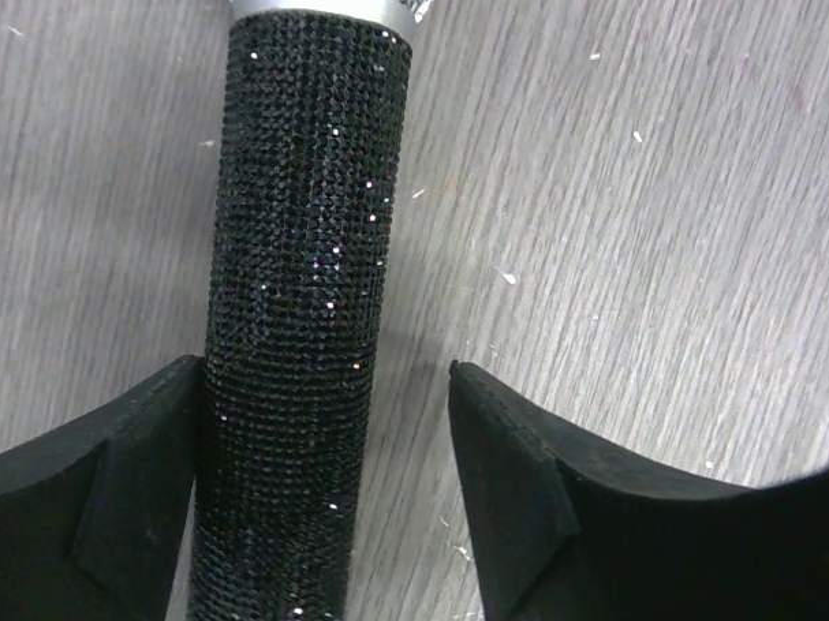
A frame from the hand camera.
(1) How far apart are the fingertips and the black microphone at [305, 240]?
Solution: 1.8 inches
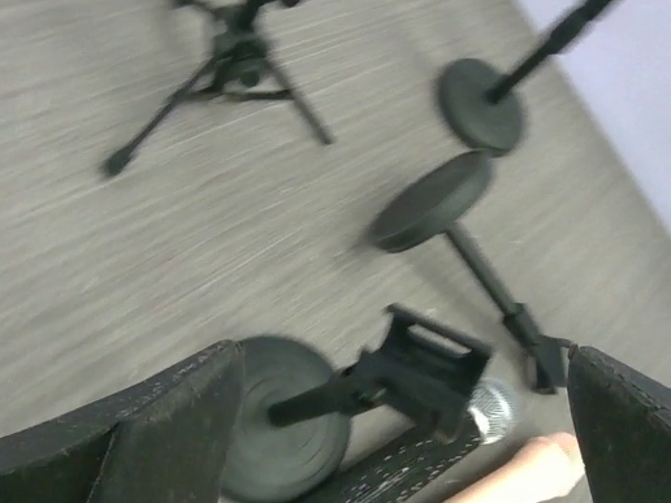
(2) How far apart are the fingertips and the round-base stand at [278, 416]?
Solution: 9.0 inches
